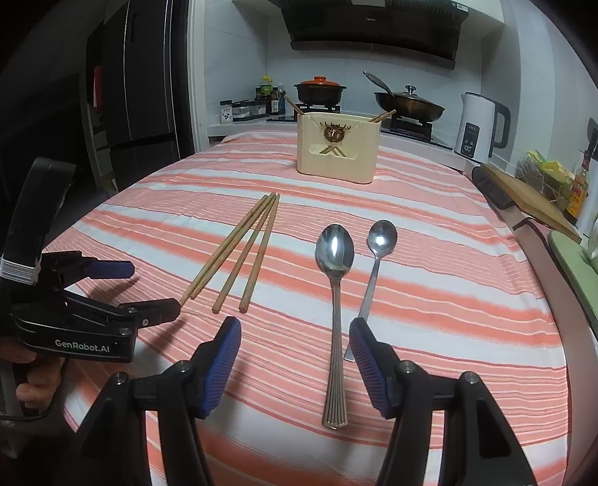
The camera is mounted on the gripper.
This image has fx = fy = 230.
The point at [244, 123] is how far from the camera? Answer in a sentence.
The distance from the camera to the point at [244, 123] is 85.6 cm.

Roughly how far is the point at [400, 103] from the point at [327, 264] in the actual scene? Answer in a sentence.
Going straight from the point at [400, 103] to the point at [327, 264] covers 84.9 cm.

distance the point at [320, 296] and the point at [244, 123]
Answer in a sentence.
Between the point at [320, 296] and the point at [244, 123], the distance is 88.8 cm.

